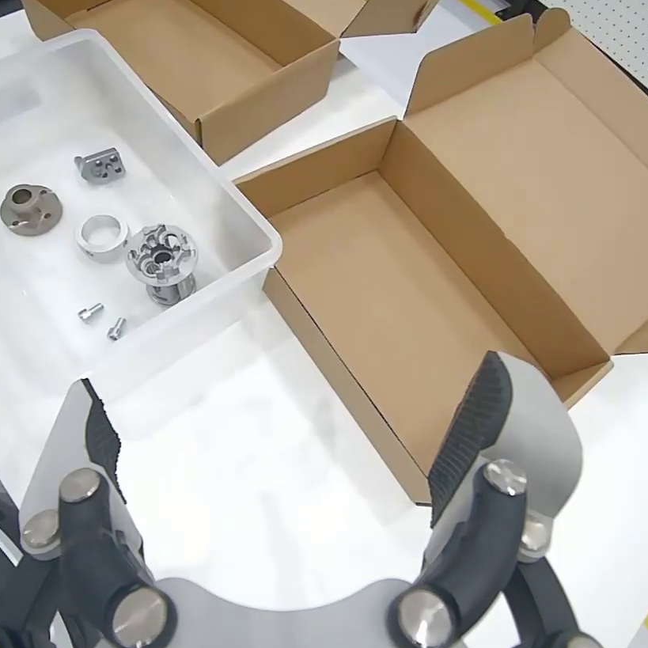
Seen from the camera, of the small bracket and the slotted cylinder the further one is the small bracket.
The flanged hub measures 5.6 cm across.
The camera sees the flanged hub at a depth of 34.8 cm.
